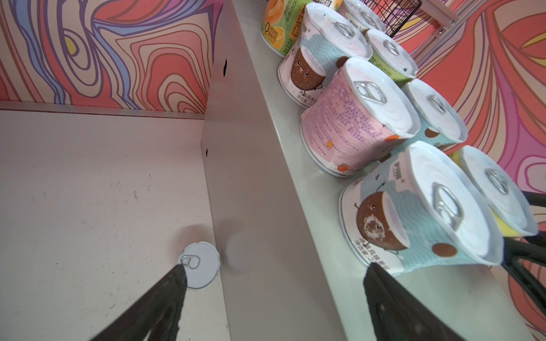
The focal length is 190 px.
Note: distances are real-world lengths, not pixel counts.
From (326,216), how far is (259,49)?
0.189 m

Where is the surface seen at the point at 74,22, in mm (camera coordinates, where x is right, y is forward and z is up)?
(-367, 349, 247)

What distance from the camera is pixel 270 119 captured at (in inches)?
7.09

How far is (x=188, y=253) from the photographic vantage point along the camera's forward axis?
13.73 inches

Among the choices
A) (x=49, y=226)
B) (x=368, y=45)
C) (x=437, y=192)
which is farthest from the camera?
(x=49, y=226)

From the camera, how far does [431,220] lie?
10.0cm

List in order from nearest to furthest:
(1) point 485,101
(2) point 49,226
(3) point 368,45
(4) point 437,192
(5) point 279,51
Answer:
(4) point 437,192
(3) point 368,45
(5) point 279,51
(2) point 49,226
(1) point 485,101

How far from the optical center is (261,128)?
19.5 centimetres

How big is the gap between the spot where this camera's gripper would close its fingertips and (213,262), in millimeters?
308

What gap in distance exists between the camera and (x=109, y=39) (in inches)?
15.12

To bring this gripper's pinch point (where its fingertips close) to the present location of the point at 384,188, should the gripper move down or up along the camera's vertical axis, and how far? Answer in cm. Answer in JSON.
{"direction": "up", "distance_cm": 3.8}

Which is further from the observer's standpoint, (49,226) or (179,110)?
(179,110)

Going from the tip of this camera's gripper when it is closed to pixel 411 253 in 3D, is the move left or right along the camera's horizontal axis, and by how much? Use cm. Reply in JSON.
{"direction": "right", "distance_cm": 8.3}

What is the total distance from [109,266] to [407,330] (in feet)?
1.494

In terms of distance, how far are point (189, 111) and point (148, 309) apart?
598mm

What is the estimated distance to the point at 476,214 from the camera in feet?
0.401

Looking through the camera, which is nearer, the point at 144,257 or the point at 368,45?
the point at 368,45

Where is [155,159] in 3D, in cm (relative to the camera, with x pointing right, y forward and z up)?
(-29.0, 46.4, 1.7)

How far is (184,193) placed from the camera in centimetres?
45.6

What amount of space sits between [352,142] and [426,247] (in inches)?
2.97

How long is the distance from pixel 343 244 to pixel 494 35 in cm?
78.3

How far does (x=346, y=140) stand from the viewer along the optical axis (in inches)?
5.75

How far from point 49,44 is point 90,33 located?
2.92 inches

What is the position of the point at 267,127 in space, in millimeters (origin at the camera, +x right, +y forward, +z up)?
(-7, 183, 36)

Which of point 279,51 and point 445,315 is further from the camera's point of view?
point 279,51

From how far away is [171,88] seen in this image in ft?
1.672

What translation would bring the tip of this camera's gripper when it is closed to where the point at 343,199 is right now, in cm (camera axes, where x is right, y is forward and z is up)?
(5.7, 6.4, 2.6)
